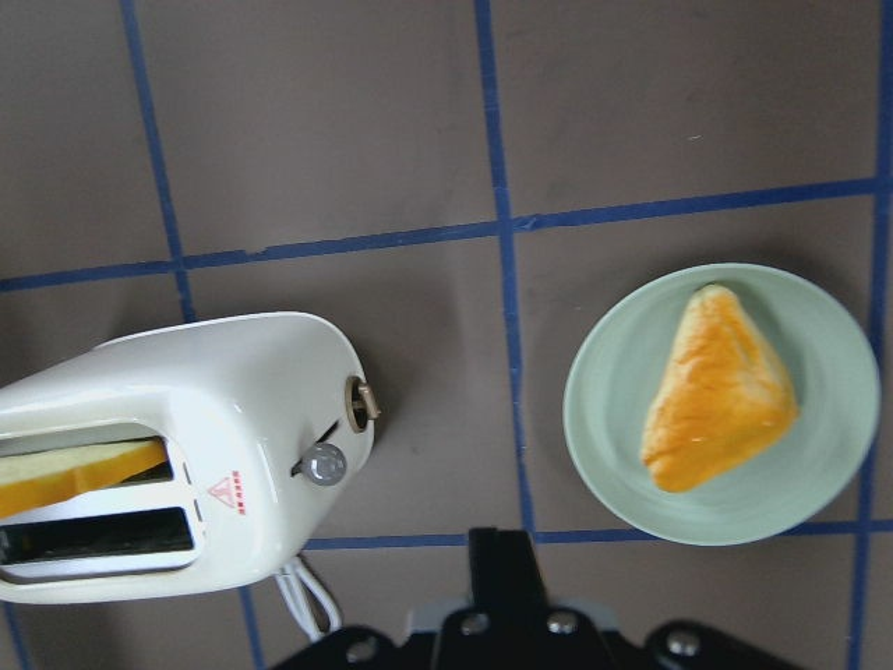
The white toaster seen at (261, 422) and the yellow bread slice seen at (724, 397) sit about 0.278 meters from each other.
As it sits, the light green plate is 0.017 meters tall.
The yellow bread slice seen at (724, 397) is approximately 0.089 meters in width.
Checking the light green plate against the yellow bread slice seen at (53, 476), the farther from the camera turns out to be the light green plate.
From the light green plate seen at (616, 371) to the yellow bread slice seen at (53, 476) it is 0.336 meters.
